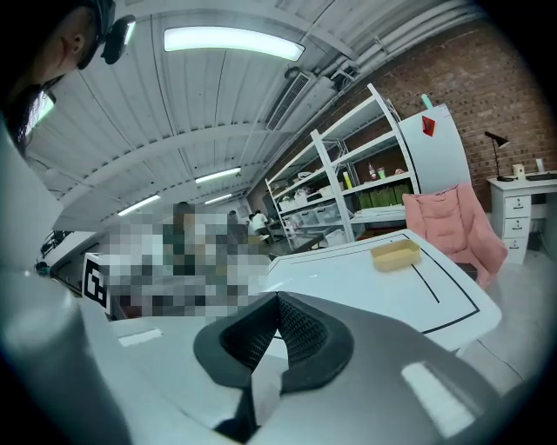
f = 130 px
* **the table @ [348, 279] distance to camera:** 0.42 metres
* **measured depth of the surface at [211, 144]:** 2.37 metres
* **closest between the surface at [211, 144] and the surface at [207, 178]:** the surface at [211, 144]
